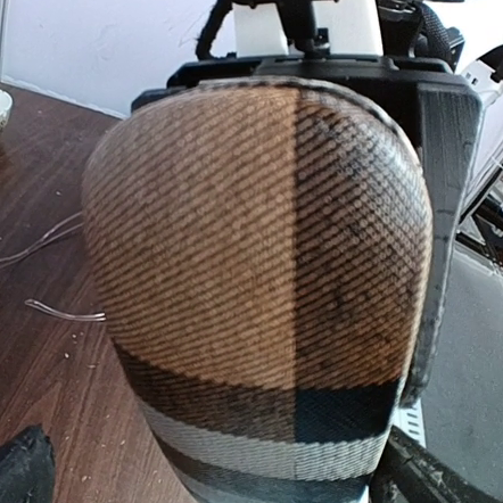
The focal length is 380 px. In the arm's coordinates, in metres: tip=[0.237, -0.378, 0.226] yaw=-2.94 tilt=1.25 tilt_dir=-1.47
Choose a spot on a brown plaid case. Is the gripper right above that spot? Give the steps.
Brown plaid case: at (257, 209)
Spot straight below the gripper: (209, 454)
Offset right in the image ≈ -0.014 m, ignoring height (the point only appears right of the landing spot because of the viewpoint)
Offset up in the image ≈ 0.010 m
Image right, in the arm's axes = (cos(yaw), sin(yaw)) = (cos(-2.94), sin(-2.94)) = (-0.980, -0.200)
Image up, in the arm's axes = (-sin(yaw), cos(yaw)) = (0.200, -0.980)
Move = offset right × image right + offset up × image up = -0.014 × (-0.980, -0.200) + 0.010 × (0.200, -0.980) = (0.016, -0.007) m
Goal = tip + move = (0.237, -0.378) + (0.016, -0.007) = (0.253, -0.385) m
Length of the move = √(0.016² + (-0.007)²) = 0.017 m
Lined up (within 0.02 m)? 0.017 < 0.02, so yes
